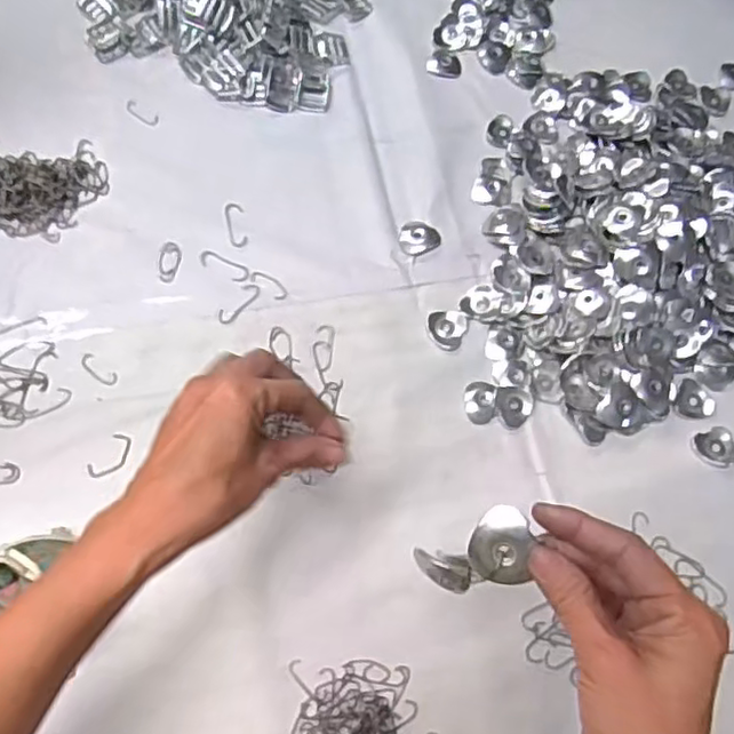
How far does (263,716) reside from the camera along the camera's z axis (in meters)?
0.52

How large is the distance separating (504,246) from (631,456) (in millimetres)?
214

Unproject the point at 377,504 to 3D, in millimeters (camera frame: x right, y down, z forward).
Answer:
(9, 108, 573)

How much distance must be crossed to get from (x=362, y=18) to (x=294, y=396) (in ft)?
1.68

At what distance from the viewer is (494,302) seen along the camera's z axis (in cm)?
63.7

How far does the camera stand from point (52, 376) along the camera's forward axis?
0.59 m

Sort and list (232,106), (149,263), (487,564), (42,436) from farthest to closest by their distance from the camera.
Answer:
(232,106), (149,263), (42,436), (487,564)

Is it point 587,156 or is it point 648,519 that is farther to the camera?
point 587,156

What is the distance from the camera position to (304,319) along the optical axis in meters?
0.63

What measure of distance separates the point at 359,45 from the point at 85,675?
2.005 ft

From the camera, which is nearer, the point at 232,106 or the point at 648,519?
the point at 648,519

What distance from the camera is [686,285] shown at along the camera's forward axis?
0.63 m

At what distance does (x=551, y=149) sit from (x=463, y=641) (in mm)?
451

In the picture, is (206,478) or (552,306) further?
(552,306)

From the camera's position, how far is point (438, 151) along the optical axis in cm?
69.3

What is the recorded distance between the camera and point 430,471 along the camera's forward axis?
0.59 meters

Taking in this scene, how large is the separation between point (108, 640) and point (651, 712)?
0.39 m

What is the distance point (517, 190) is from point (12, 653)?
21.76 inches

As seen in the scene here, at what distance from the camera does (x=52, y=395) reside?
58.4 cm

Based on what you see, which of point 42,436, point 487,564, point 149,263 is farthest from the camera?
point 149,263

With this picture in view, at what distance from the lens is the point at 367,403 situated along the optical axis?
1.972ft

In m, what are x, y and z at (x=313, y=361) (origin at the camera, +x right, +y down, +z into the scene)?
(-0.045, -0.004, 0.612)

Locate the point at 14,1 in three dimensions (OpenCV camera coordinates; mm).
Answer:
(-344, -356, 711)
